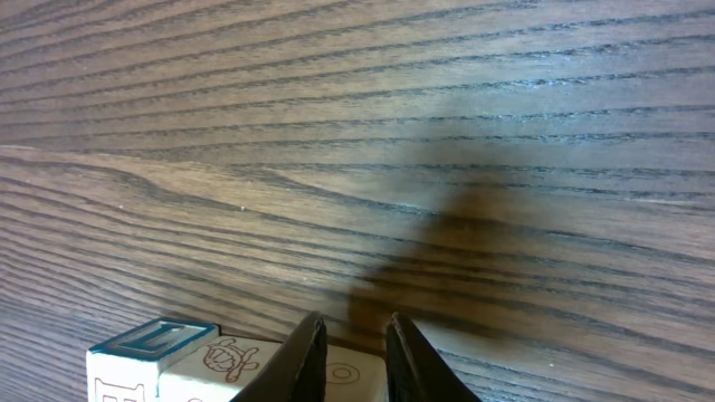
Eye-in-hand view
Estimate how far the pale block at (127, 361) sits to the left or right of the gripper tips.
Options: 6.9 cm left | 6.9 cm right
6.9 cm left

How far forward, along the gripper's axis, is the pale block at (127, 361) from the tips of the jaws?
0.7 cm.

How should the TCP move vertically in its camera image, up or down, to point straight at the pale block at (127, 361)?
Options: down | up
down

